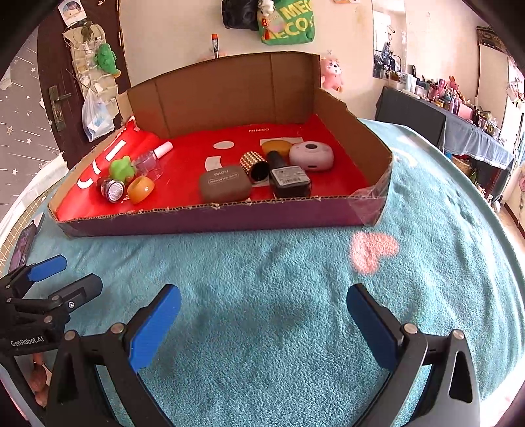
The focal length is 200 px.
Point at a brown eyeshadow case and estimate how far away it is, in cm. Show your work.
Pixel: (225, 184)
Endpoints: (199, 189), (249, 180)
Size in pixels = √((249 − 199)² + (189 − 180)²) = 51 px
Actual size ≈ 4.8 cm
Distance from the camera = focal length × actual size ÷ size in pixels = 200 × 4.8 ÷ 51 = 18.8 cm
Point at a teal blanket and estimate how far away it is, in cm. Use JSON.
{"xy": [263, 344], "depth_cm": 10.4}
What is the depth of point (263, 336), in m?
0.11
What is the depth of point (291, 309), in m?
0.12
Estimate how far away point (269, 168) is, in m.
0.20
